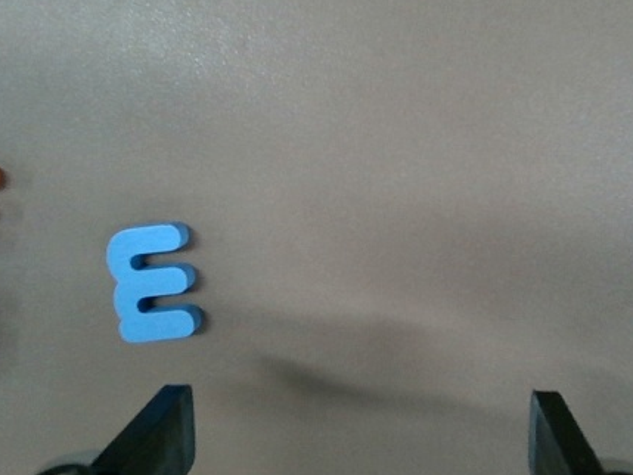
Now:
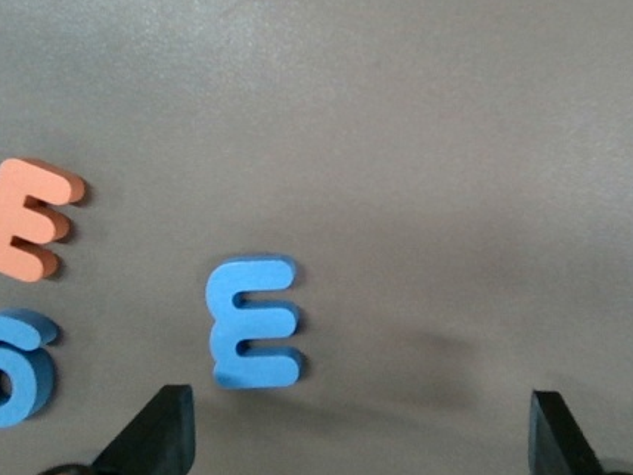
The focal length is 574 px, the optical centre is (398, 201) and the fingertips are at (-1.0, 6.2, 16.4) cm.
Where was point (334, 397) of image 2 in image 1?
[233, 348]
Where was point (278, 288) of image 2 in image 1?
[169, 250]
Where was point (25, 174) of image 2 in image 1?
out of view
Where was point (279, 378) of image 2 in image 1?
[177, 330]
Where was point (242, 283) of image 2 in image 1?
[137, 247]
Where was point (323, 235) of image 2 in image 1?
[211, 202]
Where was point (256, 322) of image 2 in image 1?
[152, 281]
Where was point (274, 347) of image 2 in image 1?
[173, 304]
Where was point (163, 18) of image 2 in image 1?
[53, 19]
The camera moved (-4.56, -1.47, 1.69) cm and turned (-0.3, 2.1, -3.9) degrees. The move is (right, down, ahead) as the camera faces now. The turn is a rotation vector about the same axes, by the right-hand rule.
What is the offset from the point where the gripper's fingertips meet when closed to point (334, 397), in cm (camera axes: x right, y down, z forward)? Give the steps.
Same point in image 1: (233, 348)
Lens distortion: small
Without the rotation = (233, 348) rotated by (0.3, -2.1, 3.9) degrees = (201, 334)
Parallax in x = 201 - 334 = -133 px
Pixels from centre = 201 - 398 = -197 px
Depth = (focal length * move right - pixels from centre * move ahead) / parallax = (574 * (-4.56) - (-197) * 1.69) / (-133) = (-2617.44 - (-332.93)) / (-133) = -2284.51 / (-133) = 17.2 cm
Right of the camera = (x - centre x) * depth / focal length = (334 - 398) * 17.2 / 574 = -1.9 cm
Down from the camera = (y - centre y) * depth / focal length = (397 - 201) * 17.2 / 574 = 5.9 cm
From the fingertips = (right, down, depth) - fingertips = (-1.9, 5.9, 17.2) - (-1.0, 6.2, 16.4) = (-0.9, -0.3, 0.8) cm
Between the fingers? maybe
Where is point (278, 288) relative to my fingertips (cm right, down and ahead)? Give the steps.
Same point in image 1: (169, 250)
Lens distortion: small
Without the rotation = (169, 250) rotated by (0.3, -2.1, 3.9) degrees = (142, 231)
Parallax in x = 142 - 278 = -136 px
Pixels from centre = 142 - 398 = -256 px
Depth = (focal length * move right - pixels from centre * move ahead) / parallax = (574 * (-4.56) - (-256) * 1.69) / (-136) = (-2617.44 - (-432.64)) / (-136) = -2184.8 / (-136) = 16.1 cm
Right of the camera = (x - centre x) * depth / focal length = (278 - 398) * 16.1 / 574 = -3.4 cm
Down from the camera = (y - centre y) * depth / focal length = (288 - 201) * 16.1 / 574 = 2.4 cm
From the fingertips = (right, down, depth) - fingertips = (-3.4, 2.4, 16.1) - (-1.0, 6.2, 16.4) = (-2.4, -3.8, -0.3) cm
Between the fingers? no
